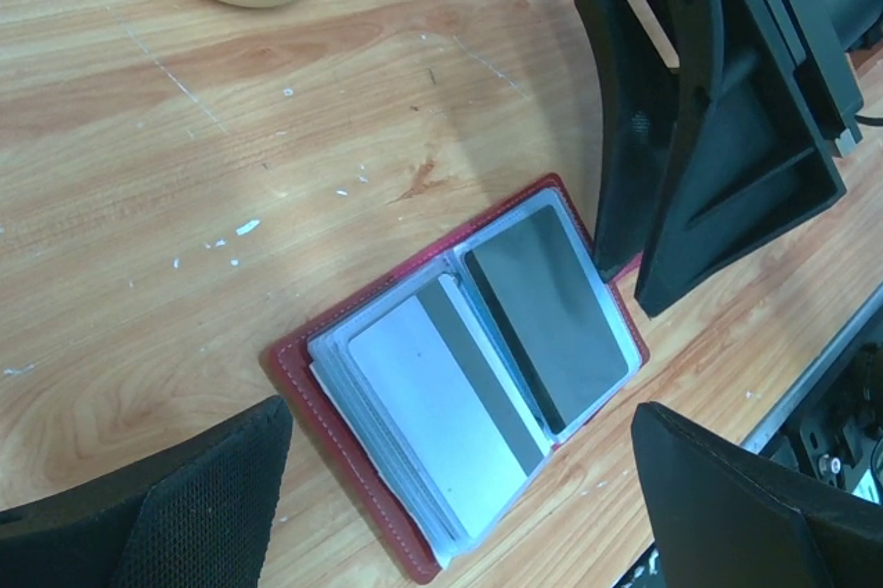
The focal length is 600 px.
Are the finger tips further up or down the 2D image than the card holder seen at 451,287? Down.
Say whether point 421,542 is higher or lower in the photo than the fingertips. Lower.
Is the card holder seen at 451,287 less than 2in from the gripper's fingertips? Nope.
